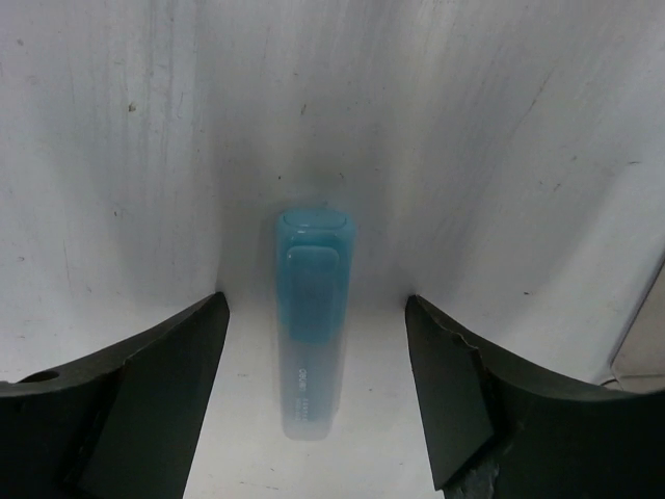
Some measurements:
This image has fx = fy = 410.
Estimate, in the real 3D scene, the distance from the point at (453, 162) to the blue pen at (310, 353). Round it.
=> 3in
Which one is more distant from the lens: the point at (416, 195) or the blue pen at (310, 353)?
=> The blue pen at (310, 353)
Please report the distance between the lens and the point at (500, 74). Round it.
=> 4in
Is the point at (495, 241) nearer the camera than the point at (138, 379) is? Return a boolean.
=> False
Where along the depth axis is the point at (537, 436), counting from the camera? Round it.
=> 2in
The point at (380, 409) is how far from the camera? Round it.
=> 8in
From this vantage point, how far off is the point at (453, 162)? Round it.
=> 5in
